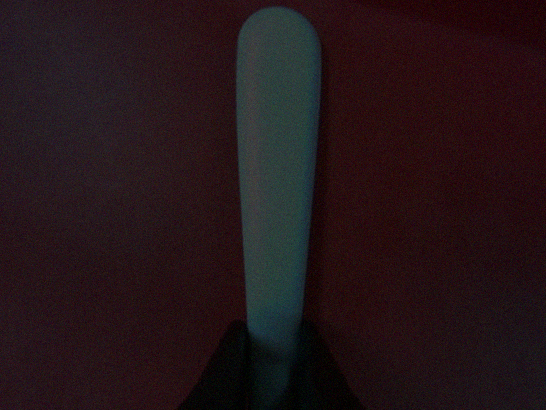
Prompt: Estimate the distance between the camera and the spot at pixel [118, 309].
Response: About 10.1 centimeters.

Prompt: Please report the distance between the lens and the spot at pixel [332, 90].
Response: About 9.9 centimeters.

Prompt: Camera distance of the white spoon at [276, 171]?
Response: About 8.8 centimeters.

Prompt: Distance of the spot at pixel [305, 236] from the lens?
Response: About 9.0 centimeters.

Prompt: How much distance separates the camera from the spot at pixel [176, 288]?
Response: About 10.0 centimeters.

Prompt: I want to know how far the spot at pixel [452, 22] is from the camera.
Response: About 9.5 centimeters.

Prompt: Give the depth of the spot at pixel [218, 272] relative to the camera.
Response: About 10.0 centimeters.

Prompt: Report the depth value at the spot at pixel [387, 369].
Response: About 9.8 centimeters.

